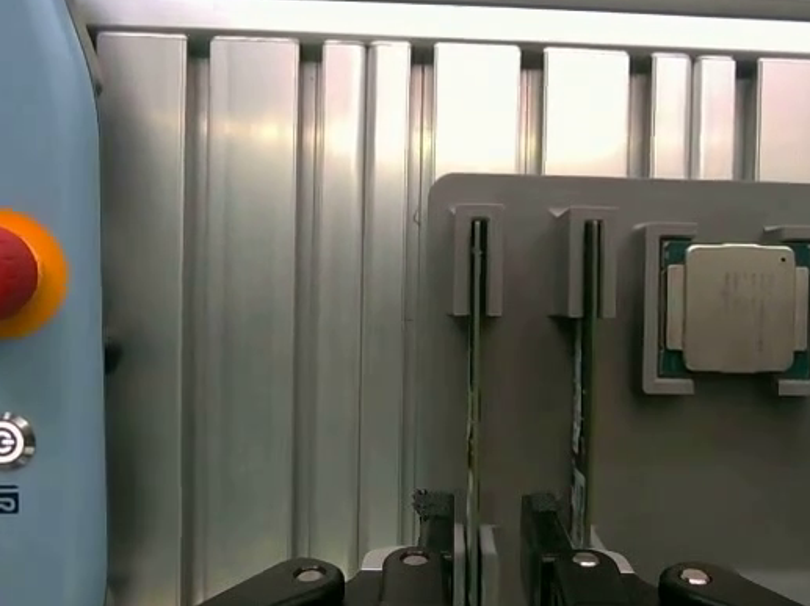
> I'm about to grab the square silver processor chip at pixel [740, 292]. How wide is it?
0.038 m.
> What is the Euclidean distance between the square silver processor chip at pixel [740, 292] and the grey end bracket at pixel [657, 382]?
0.041 m.
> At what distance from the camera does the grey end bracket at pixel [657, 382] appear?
0.208 m.
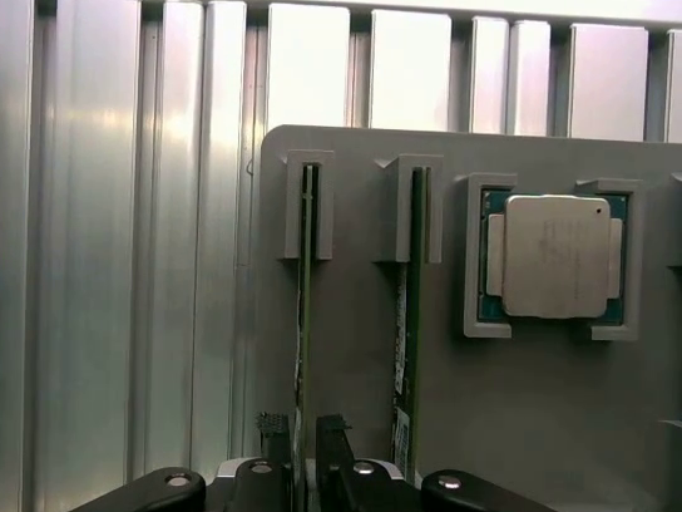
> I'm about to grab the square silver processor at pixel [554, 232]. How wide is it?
0.039 m.
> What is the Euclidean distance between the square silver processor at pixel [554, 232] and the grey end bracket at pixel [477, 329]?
0.043 m.
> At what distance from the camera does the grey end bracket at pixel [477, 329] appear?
0.175 m.
